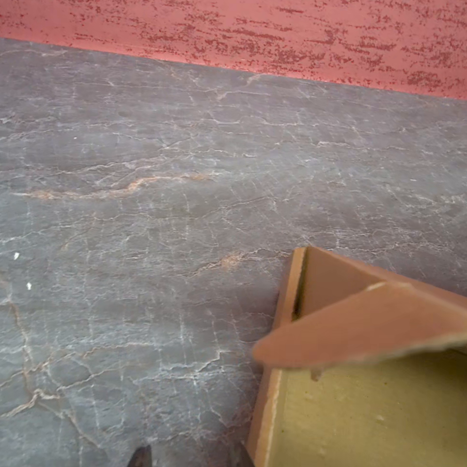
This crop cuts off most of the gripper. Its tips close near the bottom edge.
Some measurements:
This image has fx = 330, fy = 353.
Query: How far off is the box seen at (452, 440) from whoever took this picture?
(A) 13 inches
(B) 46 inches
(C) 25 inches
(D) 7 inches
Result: D
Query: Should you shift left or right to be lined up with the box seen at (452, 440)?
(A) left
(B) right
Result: B
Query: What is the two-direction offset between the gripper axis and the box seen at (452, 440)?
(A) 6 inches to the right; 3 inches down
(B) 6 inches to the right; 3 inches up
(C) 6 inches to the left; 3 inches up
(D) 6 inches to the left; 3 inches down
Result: A
